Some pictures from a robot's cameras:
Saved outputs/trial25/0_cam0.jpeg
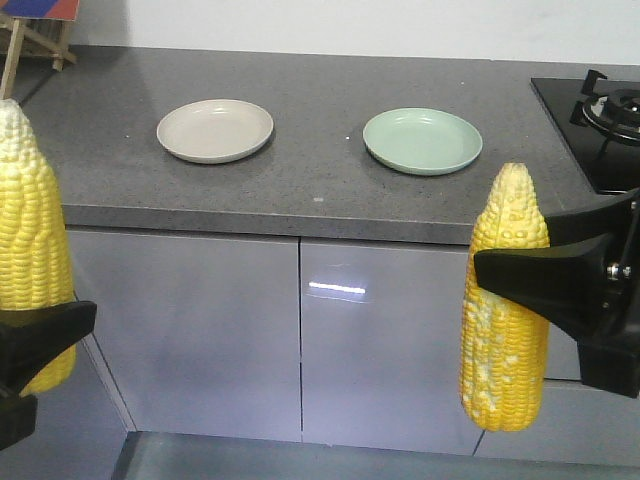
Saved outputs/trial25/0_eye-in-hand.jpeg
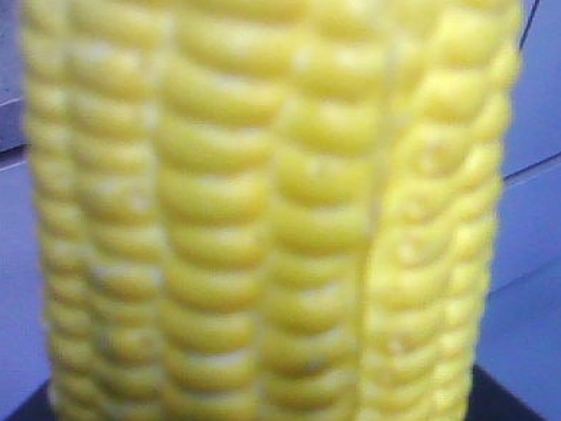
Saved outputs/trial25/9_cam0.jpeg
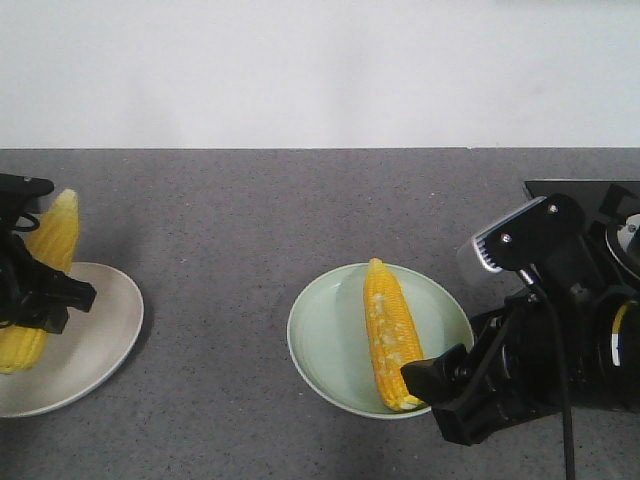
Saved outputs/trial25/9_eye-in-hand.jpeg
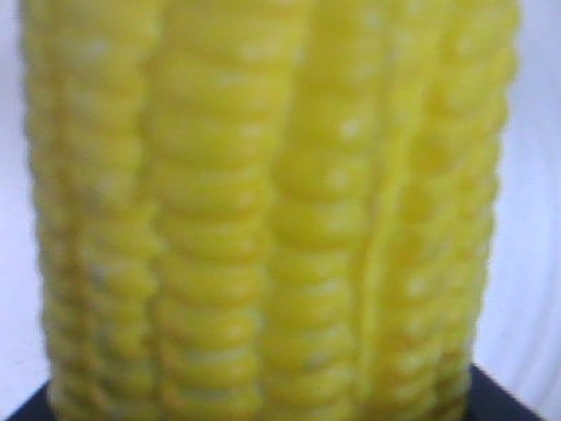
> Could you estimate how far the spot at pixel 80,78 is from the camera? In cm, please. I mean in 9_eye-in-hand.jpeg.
Looking through the camera, the spot at pixel 80,78 is about 6.2 centimetres away.
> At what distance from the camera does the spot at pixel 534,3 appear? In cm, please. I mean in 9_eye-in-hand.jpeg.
The spot at pixel 534,3 lies at roughly 15.9 centimetres from the camera.
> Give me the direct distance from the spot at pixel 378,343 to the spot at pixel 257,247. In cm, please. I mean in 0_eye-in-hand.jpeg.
The distance separating the spot at pixel 378,343 and the spot at pixel 257,247 is roughly 1.8 centimetres.
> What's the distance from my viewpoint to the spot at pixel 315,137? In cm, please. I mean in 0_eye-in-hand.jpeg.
The spot at pixel 315,137 appears at a camera distance of 6.3 centimetres.
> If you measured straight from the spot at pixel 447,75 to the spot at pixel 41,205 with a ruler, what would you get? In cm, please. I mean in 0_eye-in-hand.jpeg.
The spot at pixel 41,205 lies at a distance from the spot at pixel 447,75 of about 4.4 centimetres.
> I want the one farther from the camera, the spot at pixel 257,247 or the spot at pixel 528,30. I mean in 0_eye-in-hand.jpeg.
Of the spot at pixel 257,247 and the spot at pixel 528,30, the one with the larger depth is the spot at pixel 528,30.
